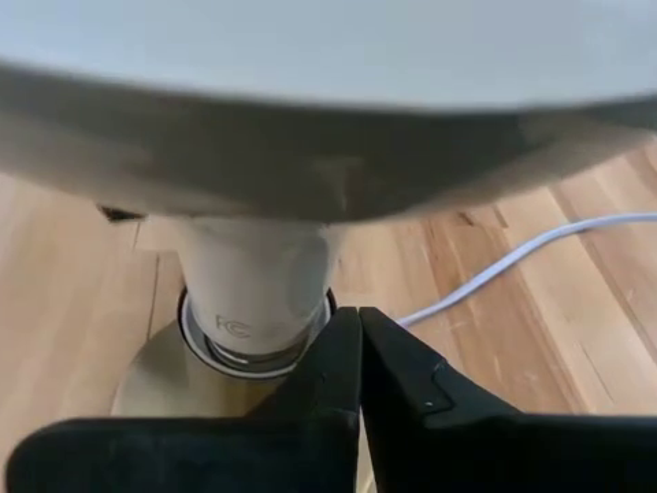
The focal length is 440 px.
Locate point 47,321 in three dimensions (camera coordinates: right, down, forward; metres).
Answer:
(-0.120, 0.032, 0.185)

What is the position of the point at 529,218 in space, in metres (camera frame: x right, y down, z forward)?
(0.125, -0.017, 0.276)

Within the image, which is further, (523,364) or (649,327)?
(649,327)

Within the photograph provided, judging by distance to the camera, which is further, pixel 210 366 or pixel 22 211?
pixel 22 211

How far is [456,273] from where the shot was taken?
0.778 feet

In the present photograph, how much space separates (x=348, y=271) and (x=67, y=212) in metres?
0.149

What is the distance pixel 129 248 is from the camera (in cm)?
21.7

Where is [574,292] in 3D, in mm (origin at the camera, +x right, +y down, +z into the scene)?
(132, 25, 239)

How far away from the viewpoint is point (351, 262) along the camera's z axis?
0.759 ft

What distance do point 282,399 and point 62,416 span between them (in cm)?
14.1

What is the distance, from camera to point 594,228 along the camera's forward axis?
0.915 feet

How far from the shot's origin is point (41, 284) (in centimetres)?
19.7

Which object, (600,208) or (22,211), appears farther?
(600,208)

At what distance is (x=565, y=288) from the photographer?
0.240 metres

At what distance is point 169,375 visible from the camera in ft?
0.581

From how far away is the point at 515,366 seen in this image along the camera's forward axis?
7.98 inches

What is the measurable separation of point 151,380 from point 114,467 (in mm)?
153

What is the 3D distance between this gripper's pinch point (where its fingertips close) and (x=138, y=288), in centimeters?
13.4

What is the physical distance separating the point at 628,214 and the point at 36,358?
34.5cm

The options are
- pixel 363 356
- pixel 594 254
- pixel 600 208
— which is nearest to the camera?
pixel 363 356

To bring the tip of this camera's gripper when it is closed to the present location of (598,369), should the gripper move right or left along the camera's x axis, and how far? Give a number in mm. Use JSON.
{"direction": "right", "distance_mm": 118}

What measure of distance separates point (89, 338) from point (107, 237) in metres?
0.058

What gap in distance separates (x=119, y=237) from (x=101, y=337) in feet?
0.189

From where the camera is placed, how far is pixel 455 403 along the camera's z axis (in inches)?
2.39

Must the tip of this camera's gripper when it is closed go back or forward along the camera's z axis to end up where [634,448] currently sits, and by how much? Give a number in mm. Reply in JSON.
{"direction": "back", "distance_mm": 74}

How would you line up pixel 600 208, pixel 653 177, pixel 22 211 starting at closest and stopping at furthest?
pixel 22 211
pixel 600 208
pixel 653 177

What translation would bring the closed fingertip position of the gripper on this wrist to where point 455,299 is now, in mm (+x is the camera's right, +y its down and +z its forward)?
(55, 7, 115)
